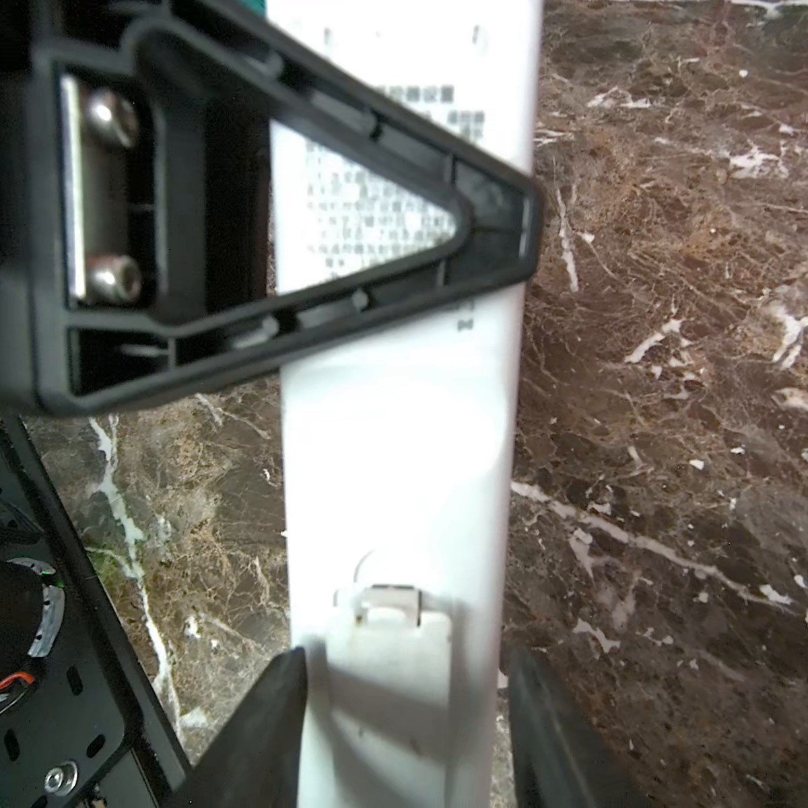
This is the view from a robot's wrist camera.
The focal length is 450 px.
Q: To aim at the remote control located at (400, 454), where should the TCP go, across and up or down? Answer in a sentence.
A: It needs 0 mm right and 41 mm up.
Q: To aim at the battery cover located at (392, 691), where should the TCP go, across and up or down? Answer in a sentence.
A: It needs 1 mm left and 3 mm down.
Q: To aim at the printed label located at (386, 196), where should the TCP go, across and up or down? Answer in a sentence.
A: It needs 2 mm left and 84 mm up.
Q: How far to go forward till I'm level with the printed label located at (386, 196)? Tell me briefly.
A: Close to 27 mm.
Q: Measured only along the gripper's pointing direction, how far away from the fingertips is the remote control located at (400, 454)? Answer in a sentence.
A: That'd be 16 mm.
